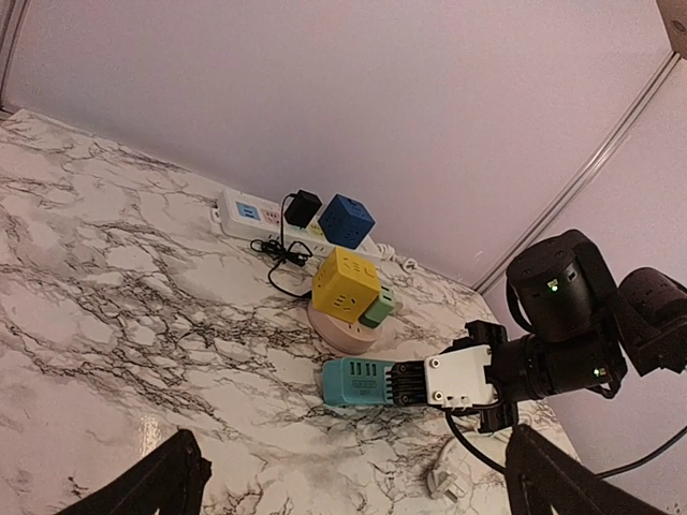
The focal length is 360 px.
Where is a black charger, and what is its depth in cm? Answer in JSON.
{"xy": [302, 207], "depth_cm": 52.9}
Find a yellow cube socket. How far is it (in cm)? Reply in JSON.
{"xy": [346, 281], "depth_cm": 40.4}
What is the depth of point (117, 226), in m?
0.352
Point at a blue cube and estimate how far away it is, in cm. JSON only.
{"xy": [346, 220], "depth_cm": 55.4}
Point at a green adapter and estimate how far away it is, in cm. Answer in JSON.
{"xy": [376, 307], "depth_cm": 44.0}
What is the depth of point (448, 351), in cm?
31.9
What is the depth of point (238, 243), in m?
0.478
